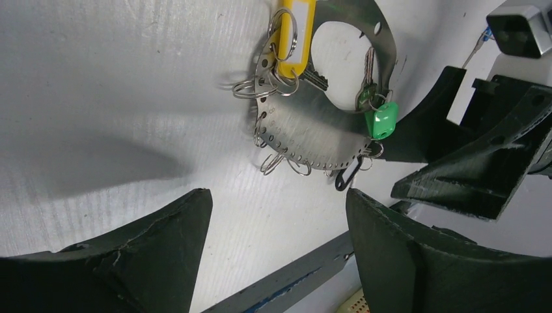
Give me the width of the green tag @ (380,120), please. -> Something like 29mm.
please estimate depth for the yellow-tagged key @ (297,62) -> Maybe 162mm.
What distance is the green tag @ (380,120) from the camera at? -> I'd estimate 250mm.
